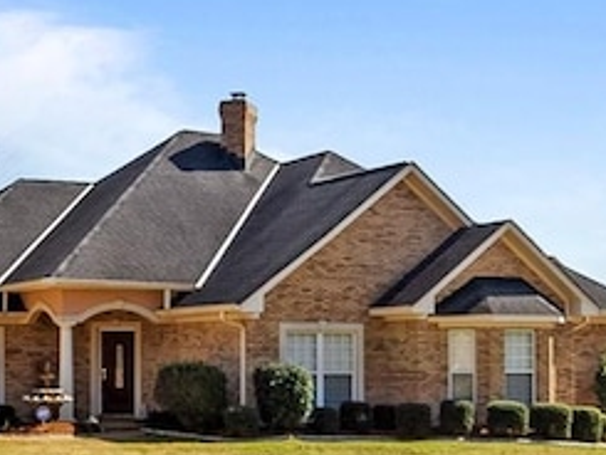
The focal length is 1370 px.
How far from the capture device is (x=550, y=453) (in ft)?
82.7

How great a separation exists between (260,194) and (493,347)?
24.7 ft

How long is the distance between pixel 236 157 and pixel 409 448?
1209cm

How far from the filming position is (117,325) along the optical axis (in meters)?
30.5

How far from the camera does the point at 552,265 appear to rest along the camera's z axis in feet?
98.1

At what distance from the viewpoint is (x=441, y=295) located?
94.5ft

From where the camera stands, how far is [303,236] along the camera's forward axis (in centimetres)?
2893

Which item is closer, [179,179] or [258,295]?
[258,295]

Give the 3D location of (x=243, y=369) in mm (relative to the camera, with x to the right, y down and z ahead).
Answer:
(-1195, 2861, 27563)

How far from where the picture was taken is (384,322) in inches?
1142

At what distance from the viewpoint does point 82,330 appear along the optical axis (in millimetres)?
30209

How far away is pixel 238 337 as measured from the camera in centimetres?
2769

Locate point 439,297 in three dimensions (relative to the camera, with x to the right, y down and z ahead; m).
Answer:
(2.79, 1.46, 28.74)

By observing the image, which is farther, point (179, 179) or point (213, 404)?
point (179, 179)

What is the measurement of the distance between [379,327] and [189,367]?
14.2 feet

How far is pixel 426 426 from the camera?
28.0 metres

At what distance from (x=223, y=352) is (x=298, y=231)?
10.8ft

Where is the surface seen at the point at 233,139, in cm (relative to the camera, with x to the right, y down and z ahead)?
(-177, -223, 3491)

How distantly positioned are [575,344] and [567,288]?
8.37ft

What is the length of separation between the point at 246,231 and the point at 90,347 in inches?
178

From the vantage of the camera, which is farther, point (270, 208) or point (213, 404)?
point (270, 208)
